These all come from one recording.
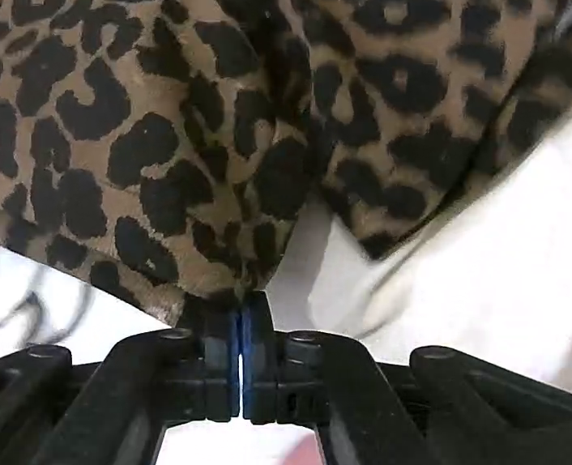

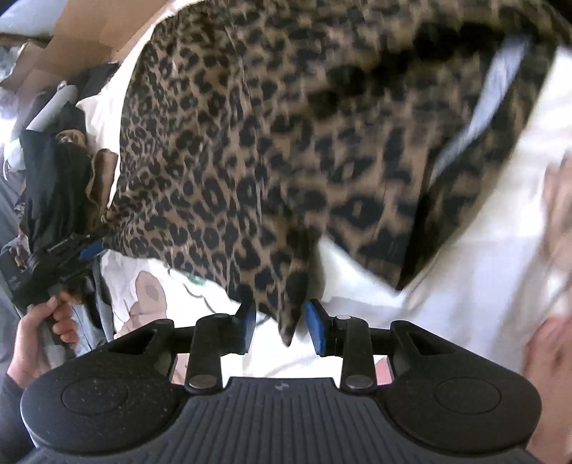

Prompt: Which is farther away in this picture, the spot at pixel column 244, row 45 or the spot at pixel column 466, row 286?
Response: spot at pixel column 244, row 45

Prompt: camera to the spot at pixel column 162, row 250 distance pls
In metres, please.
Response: 0.294

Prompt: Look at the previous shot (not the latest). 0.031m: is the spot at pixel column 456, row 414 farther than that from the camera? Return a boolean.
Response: true

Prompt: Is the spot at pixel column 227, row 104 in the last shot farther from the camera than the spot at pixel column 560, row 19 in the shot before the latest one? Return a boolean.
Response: true

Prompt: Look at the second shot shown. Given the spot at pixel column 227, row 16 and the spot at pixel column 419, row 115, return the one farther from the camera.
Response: spot at pixel column 227, row 16

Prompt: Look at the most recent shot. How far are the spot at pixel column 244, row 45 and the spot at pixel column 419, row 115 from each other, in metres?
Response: 0.172

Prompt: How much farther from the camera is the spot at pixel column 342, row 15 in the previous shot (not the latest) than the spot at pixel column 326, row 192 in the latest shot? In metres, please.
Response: 0.026

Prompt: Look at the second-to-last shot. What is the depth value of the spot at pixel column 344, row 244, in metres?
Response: 0.204

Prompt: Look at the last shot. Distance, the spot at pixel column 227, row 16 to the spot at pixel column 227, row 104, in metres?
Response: 0.123

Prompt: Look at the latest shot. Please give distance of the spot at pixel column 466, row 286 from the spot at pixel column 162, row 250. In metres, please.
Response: 0.305

